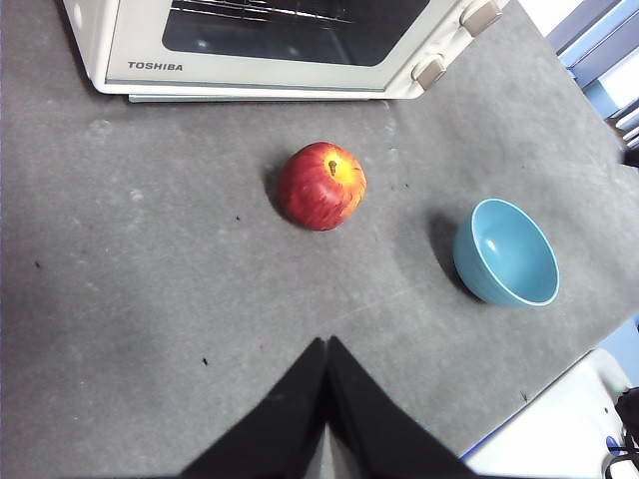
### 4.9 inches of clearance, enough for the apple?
Yes

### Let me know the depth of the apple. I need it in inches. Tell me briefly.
From where the picture was taken, the apple is about 14.6 inches away.

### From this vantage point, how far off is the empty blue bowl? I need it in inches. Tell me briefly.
The empty blue bowl has a depth from the camera of 20.6 inches.

